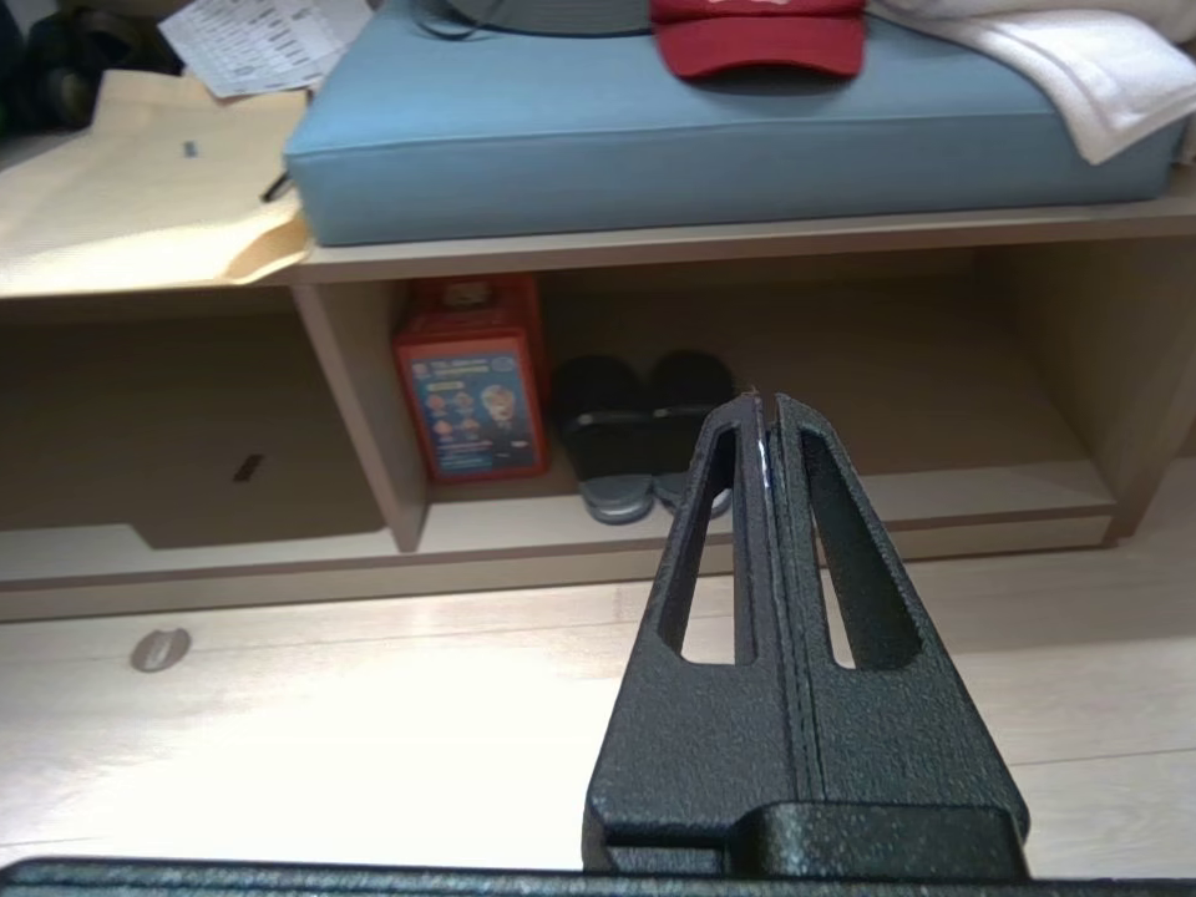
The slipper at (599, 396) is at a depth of 997 mm.
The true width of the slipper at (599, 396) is 97 mm.
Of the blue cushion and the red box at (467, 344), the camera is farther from the red box.
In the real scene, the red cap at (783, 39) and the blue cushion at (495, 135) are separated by 236 mm, point to point.
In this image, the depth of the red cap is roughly 633 mm.
